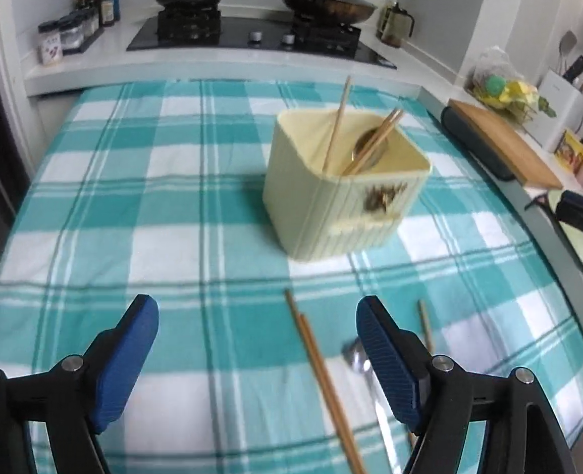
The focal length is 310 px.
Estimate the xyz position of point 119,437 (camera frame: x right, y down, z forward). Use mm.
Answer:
(-137, 174, 193)

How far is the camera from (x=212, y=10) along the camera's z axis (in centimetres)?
70.2

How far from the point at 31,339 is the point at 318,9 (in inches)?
37.12

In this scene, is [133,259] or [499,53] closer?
[133,259]

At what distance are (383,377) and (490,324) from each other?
358 millimetres

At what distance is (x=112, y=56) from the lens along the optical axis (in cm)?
53.5

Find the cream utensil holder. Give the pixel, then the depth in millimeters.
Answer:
(347, 196), 286 millimeters

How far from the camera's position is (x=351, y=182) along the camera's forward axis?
0.27 m

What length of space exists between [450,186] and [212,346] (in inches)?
19.36

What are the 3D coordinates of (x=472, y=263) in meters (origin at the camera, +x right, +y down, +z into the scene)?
(0.274, 0.042, 0.414)

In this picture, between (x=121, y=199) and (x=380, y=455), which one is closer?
(x=380, y=455)

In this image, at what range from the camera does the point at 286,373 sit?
0.27 meters

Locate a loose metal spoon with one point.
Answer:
[359,361]

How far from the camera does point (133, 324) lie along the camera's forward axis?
0.09 meters

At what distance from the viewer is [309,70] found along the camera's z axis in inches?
25.51

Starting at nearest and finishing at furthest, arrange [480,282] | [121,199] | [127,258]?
[127,258] → [121,199] → [480,282]

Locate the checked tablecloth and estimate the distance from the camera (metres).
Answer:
(157, 211), 0.356 metres

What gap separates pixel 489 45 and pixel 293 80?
2.392 feet

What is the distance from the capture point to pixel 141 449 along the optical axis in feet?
0.63

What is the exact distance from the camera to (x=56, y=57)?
1.563ft
